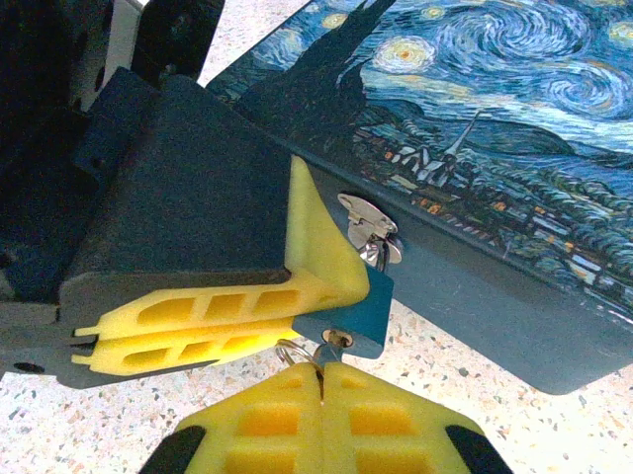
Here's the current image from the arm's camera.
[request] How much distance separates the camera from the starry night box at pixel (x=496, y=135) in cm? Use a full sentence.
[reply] In camera coordinates, the starry night box at pixel (x=496, y=135) has a depth of 11.8 cm.
